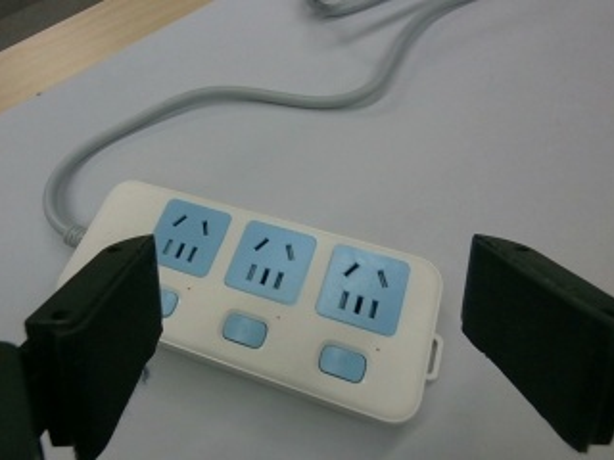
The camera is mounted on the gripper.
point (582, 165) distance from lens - 24.8 centimeters
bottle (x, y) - not found
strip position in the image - (277, 288)
